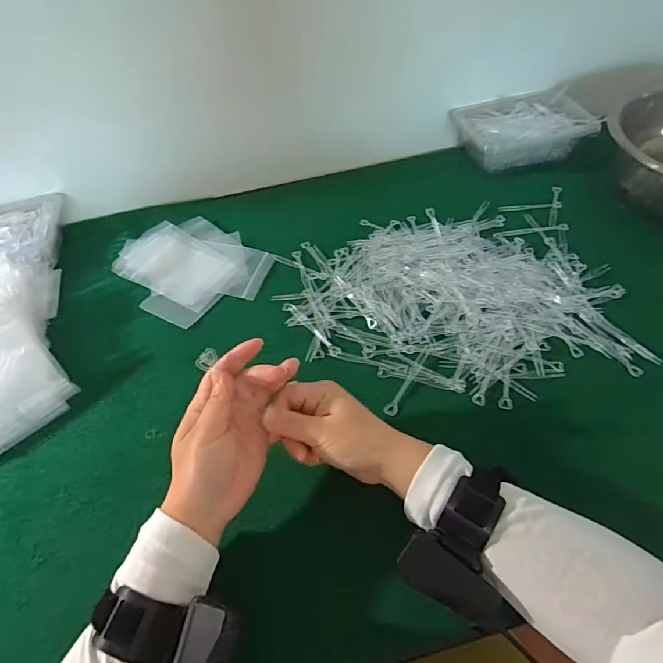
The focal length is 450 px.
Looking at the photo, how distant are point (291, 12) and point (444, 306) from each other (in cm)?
66.8

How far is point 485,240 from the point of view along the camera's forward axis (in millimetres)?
563

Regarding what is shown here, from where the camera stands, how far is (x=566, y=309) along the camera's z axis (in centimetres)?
48.9

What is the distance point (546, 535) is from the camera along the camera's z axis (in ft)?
0.992

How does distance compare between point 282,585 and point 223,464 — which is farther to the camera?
point 282,585

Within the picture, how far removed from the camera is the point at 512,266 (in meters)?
0.529

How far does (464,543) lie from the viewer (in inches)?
12.78

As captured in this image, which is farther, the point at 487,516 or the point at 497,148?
the point at 497,148

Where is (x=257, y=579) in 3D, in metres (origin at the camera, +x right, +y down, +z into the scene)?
(-0.078, 0.261, 0.473)

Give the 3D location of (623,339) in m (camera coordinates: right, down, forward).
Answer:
(0.302, 0.008, 0.465)

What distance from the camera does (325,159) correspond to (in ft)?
3.028

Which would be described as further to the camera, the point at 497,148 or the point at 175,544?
the point at 497,148

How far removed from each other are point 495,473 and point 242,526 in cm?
21.2

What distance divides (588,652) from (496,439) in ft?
0.569

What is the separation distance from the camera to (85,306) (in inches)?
21.81

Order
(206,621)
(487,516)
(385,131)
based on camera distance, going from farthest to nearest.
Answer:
(385,131)
(487,516)
(206,621)

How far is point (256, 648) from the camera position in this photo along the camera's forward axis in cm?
44.9

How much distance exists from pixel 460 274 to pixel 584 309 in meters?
0.137

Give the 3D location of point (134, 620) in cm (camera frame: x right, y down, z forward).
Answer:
(-12.4, 18.2, 28.2)

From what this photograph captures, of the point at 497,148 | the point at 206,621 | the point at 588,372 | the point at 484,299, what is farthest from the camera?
the point at 497,148

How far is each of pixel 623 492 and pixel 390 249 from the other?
34.8 centimetres

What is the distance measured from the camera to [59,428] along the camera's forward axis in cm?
44.9

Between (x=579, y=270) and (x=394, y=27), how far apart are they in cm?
60.0
